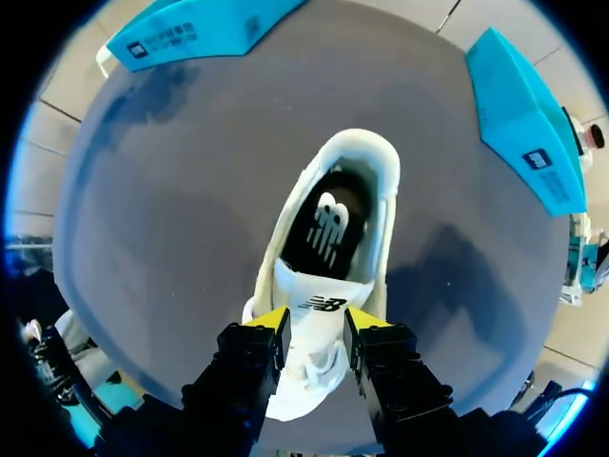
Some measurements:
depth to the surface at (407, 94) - 21.9 cm.
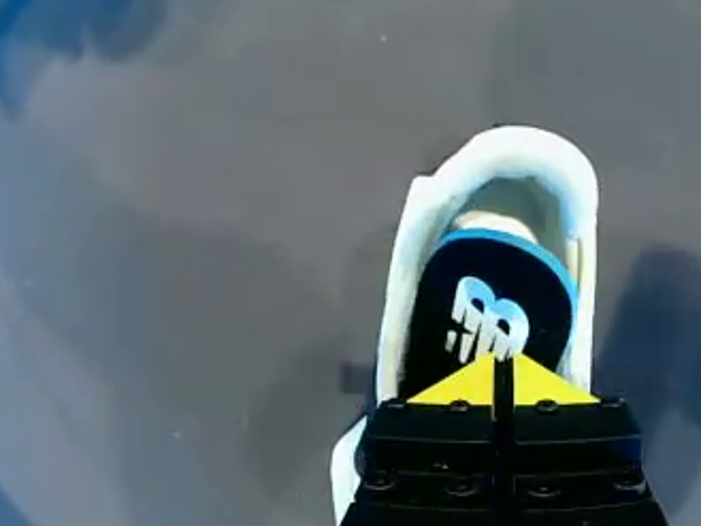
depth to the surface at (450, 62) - 23.9 cm.
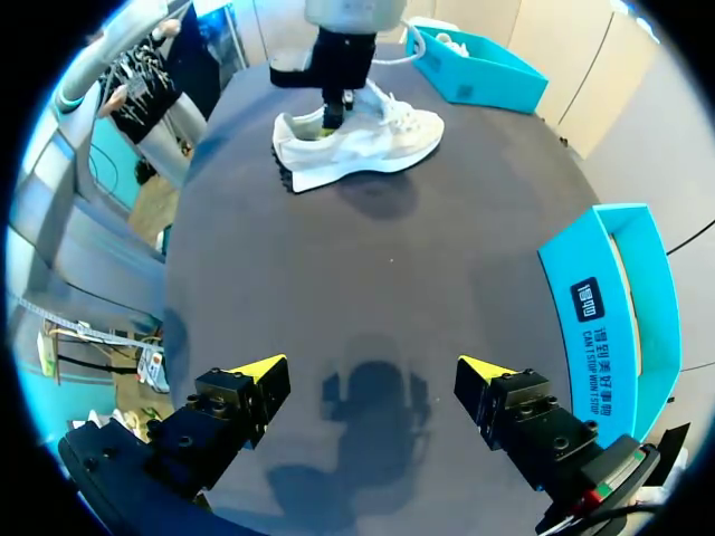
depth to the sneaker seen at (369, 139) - 29.6 cm.
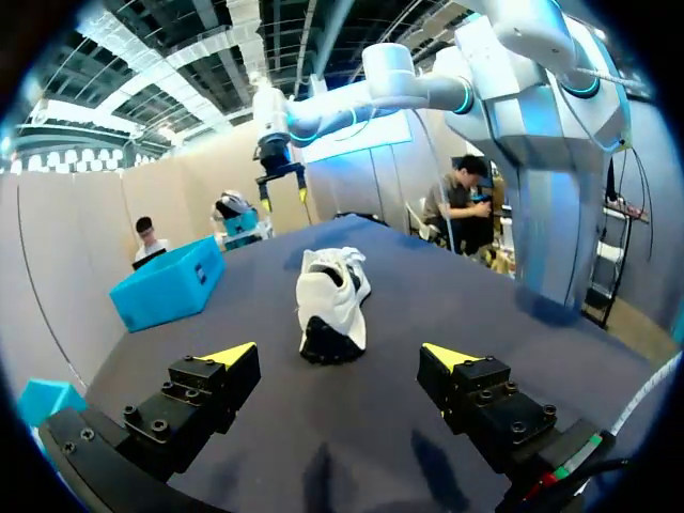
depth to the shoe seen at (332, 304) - 25.8 cm.
